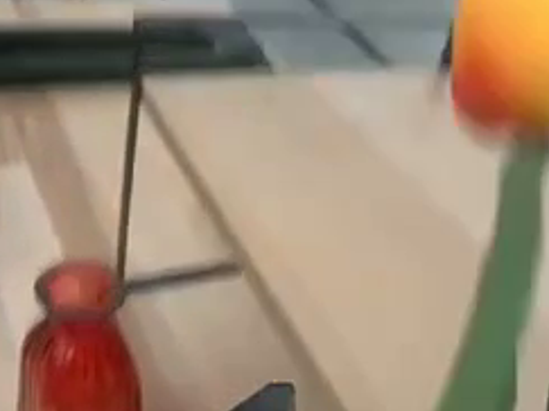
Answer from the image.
The range from the camera to the point at (46, 84) is 652 millimeters.
The range from the camera to the point at (152, 337) is 445 millimeters.
The range from the camera to the point at (107, 299) is 317 millimeters.
The range from the camera to the point at (68, 25) is 711 millimeters.
The range from the camera to the point at (127, 380) is 341 millimeters.
